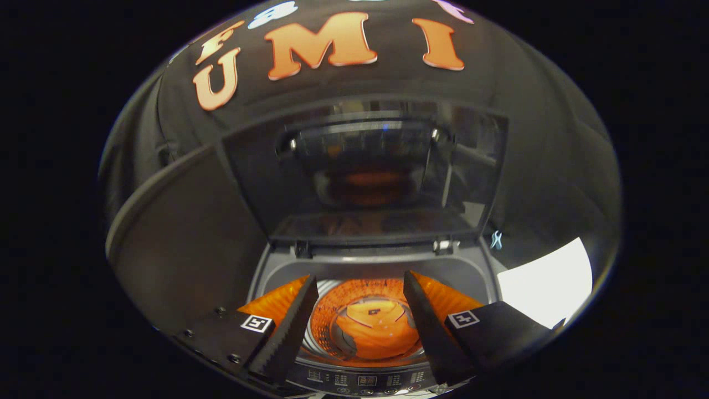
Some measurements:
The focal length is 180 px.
(1) How far into the scene is the spot at pixel (453, 94), counting from the camera, in mm? A rough figure will do.
Solution: Estimated at 452 mm.
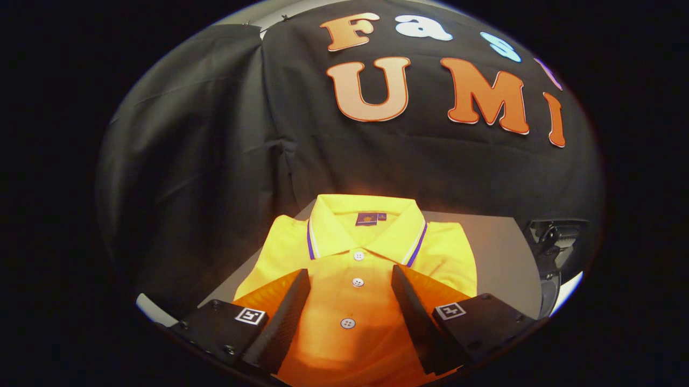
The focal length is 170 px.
(2) How far into the scene is the spot at pixel (480, 232), counting from the camera, in mm? A rough figure will do.
Solution: Estimated at 256 mm.
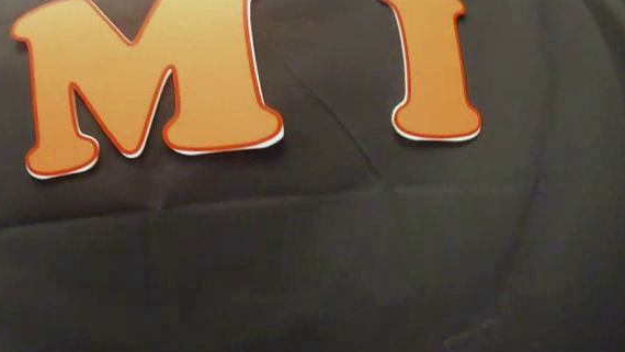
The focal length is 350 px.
(3) How far into the scene is the black cloth wall at (243, 288), counting from the camera, in mm? A rough figure will do.
Solution: Estimated at 476 mm.
